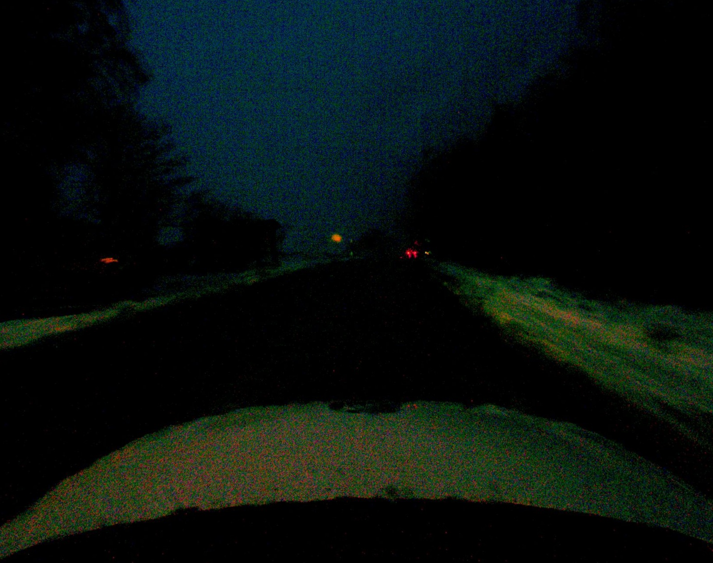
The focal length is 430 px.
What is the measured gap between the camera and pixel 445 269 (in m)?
20.4

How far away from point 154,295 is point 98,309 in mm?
2161

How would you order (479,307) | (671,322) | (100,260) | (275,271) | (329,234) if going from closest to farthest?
1. (671,322)
2. (479,307)
3. (100,260)
4. (275,271)
5. (329,234)

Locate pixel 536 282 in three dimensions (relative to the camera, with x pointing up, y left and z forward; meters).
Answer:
(0.01, -5.21, 12.39)

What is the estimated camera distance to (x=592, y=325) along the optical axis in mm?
6607

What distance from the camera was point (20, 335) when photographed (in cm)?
707

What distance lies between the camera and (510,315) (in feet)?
24.4

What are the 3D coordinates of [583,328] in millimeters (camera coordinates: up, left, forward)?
(-666, -3392, 6485)

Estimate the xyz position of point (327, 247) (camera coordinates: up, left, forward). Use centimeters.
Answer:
(367, 304, 4494)

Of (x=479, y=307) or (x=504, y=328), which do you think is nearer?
(x=504, y=328)

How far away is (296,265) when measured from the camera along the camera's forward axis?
87.9 ft

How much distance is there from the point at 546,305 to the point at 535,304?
476 millimetres

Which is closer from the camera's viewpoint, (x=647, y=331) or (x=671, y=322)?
(x=647, y=331)

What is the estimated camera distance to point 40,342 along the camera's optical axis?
261 inches

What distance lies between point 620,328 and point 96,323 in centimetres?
876

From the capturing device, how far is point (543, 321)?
23.0 feet

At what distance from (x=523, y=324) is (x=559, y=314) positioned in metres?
1.72

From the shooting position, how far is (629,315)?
22.0ft

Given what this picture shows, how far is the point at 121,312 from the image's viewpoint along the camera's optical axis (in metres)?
9.07

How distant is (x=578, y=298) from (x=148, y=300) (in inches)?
404

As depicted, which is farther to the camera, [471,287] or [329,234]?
[329,234]

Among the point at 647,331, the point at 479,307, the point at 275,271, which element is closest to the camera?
the point at 647,331

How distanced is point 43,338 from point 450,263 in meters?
19.0
